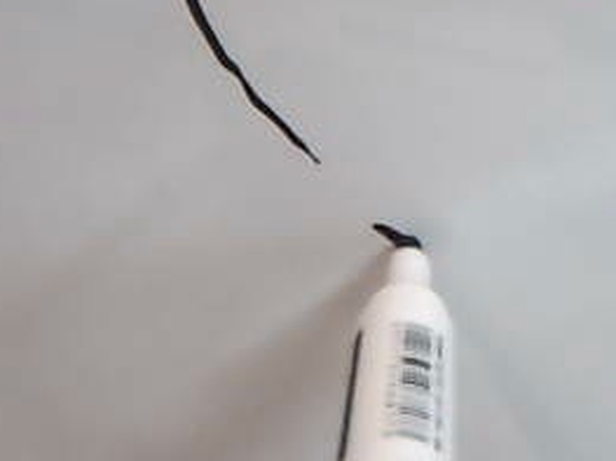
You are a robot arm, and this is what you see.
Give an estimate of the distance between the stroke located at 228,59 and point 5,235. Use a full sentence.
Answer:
The distance separating the stroke located at 228,59 and point 5,235 is roughly 66 mm.
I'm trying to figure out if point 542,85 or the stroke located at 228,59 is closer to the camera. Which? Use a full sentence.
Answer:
In the comparison between point 542,85 and the stroke located at 228,59, the closer to the camera is point 542,85.
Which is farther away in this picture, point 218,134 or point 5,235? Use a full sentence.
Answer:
Of the pair point 218,134 and point 5,235, the one farther out is point 5,235.
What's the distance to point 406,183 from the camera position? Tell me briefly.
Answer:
Point 406,183 appears at a camera distance of 175 mm.
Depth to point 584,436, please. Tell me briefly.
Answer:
Point 584,436 lies at roughly 177 mm from the camera.
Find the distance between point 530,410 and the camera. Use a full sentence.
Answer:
Seen from the camera, point 530,410 lies at a depth of 180 mm.
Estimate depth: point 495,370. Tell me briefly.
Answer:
The z-distance from the camera to point 495,370 is 180 mm.
